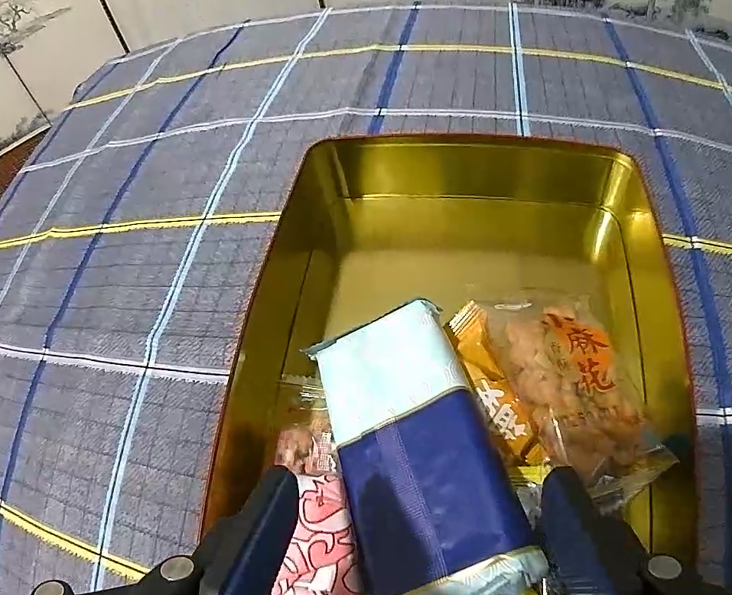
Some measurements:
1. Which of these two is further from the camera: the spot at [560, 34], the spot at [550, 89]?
The spot at [560, 34]
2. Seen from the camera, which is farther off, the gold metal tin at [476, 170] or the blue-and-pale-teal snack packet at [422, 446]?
The gold metal tin
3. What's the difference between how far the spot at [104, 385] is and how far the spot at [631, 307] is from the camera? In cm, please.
3.4 cm
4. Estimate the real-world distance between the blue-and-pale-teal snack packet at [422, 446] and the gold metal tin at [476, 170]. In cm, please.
16.2 cm
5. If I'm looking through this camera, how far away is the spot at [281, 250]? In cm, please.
22.0 cm
